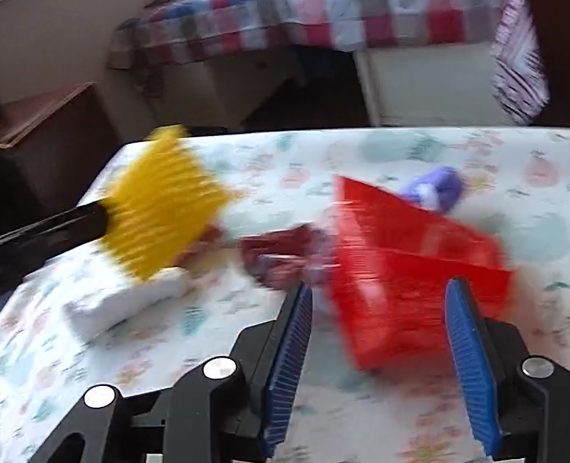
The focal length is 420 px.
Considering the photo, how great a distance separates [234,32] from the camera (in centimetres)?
103.0

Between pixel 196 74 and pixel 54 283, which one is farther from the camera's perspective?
pixel 196 74

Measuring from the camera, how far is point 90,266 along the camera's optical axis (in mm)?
342

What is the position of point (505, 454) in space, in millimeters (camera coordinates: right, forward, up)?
(37, 60, -42)

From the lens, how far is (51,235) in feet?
0.589

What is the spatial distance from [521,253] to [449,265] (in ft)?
0.250

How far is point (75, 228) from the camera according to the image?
19.3cm

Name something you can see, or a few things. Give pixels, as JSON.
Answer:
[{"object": "red foam net", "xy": [417, 272]}]

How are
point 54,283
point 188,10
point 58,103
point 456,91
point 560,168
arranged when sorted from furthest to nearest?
1. point 188,10
2. point 456,91
3. point 58,103
4. point 54,283
5. point 560,168

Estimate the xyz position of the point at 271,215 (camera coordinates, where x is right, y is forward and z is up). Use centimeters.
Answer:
(-1.0, 30.4, 1.2)

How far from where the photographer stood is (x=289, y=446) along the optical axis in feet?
0.593

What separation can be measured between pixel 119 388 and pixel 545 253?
268 mm

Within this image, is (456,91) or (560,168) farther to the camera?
(456,91)

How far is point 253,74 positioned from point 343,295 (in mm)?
1309

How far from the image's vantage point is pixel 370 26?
80.8 centimetres

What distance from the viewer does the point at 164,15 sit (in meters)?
1.113

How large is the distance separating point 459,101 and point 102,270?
822 mm

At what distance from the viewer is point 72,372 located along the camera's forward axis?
26.1 centimetres
